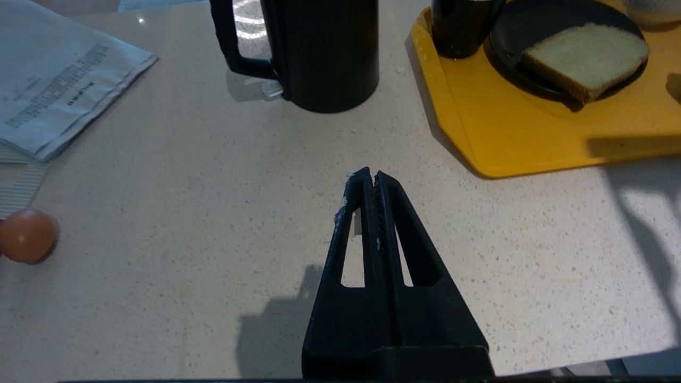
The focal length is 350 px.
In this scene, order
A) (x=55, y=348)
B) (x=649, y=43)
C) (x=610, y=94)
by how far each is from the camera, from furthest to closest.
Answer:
1. (x=649, y=43)
2. (x=610, y=94)
3. (x=55, y=348)

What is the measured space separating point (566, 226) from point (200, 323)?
15.69 inches

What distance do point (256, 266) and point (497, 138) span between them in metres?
0.33

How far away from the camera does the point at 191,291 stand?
0.36 m

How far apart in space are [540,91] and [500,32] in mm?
107

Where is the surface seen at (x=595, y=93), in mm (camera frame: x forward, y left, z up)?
(422, -308, 120)

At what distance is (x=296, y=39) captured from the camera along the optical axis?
376 mm

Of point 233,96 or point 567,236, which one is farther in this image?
point 233,96

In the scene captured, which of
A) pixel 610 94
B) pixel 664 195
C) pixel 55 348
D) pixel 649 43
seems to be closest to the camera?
pixel 55 348

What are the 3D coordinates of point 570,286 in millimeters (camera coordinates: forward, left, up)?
(346, -228, -94)

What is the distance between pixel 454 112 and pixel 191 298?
1.195ft

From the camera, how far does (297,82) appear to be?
1.425ft

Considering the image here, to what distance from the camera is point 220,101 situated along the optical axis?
19.14 inches

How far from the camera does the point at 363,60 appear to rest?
16.34 inches

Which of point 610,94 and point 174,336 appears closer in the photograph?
point 174,336

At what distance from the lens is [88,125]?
1.542ft

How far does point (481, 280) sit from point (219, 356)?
26.8cm

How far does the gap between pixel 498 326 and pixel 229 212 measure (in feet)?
1.01

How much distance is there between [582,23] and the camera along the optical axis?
1.652ft

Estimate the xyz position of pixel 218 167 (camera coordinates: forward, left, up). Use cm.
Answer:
(43.4, 15.5, 3.2)

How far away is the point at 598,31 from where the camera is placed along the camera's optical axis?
1.558 ft

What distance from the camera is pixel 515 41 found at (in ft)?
1.63
